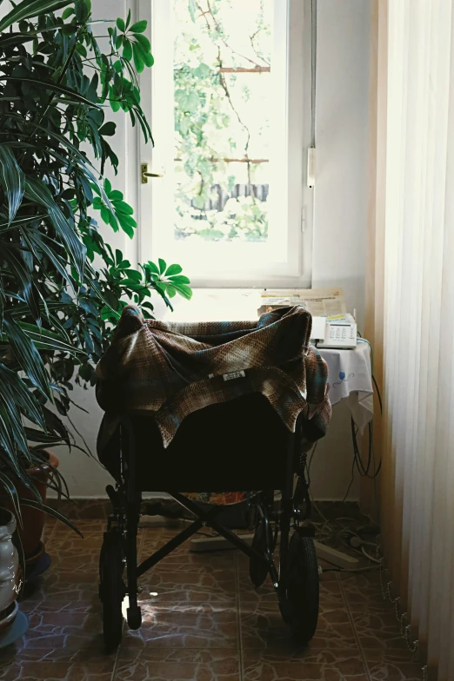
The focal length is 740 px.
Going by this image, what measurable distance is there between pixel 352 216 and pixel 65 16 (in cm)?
128

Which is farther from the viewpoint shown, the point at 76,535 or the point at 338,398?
the point at 76,535

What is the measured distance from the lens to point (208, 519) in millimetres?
2012

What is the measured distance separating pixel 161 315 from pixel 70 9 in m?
1.21

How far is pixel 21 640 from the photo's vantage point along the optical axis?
2025 mm

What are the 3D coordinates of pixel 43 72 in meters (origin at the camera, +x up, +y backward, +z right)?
(0.64, -1.78, -0.44)

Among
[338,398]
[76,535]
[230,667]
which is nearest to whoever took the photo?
[230,667]

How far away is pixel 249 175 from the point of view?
120 inches

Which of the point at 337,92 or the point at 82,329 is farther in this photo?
the point at 337,92

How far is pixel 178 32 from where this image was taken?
9.66ft

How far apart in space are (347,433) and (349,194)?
93cm

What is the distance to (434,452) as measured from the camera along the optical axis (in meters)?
1.79

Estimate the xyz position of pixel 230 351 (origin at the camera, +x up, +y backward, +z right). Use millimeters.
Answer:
(-26, -1782, 9)

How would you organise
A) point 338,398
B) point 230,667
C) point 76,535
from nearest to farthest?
1. point 230,667
2. point 338,398
3. point 76,535

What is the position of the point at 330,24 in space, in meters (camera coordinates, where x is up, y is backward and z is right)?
(1.18, -2.78, 0.39)

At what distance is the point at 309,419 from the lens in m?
1.90

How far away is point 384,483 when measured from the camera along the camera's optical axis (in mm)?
2457

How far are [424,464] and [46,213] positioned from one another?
110cm

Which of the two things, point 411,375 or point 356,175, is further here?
point 356,175

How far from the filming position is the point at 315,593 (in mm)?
1899

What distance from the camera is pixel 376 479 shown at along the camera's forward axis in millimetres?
2799

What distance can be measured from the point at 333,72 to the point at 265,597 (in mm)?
1893

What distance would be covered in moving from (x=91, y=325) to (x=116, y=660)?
91cm
